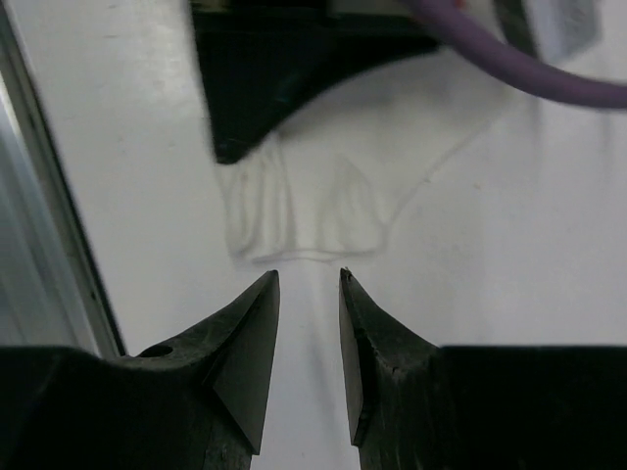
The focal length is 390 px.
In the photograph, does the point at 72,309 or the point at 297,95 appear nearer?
the point at 297,95

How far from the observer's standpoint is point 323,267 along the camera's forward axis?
24.0 cm

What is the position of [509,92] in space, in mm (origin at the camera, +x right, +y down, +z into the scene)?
(112, -83, 227)

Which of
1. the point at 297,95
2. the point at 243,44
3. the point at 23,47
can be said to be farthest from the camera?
the point at 23,47

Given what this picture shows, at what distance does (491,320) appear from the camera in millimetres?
255

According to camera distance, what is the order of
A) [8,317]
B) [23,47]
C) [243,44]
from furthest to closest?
1. [8,317]
2. [23,47]
3. [243,44]

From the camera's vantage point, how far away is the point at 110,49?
206mm

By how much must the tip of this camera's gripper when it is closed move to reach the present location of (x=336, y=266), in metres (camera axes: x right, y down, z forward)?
(0.015, 0.002, 0.091)

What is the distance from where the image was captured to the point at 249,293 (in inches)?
4.78

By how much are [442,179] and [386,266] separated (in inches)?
2.50

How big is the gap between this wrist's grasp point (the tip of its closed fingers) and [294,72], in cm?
9.3

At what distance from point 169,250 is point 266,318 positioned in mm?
128

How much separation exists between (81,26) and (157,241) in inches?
4.78

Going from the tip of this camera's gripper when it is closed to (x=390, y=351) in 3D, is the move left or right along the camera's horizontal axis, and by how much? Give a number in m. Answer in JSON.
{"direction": "right", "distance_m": 0.019}

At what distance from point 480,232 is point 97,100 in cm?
23.8

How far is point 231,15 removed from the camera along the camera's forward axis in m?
0.138

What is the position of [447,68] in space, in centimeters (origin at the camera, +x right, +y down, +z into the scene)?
(7.3, -9.5, 22.1)

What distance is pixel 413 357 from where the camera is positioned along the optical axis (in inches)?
2.81

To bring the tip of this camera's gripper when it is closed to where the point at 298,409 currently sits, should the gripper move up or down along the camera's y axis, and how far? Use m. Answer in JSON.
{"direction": "down", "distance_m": 0.101}

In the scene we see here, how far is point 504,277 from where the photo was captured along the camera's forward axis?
0.820 feet

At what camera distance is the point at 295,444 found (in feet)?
0.870

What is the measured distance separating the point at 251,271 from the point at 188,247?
0.040m

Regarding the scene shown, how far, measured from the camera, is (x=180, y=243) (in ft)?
0.756

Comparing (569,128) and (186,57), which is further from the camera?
(569,128)

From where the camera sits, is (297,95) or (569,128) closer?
(297,95)

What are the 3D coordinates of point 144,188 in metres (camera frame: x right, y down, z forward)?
(-0.102, -0.026, 0.222)

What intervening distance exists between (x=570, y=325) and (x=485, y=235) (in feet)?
0.304
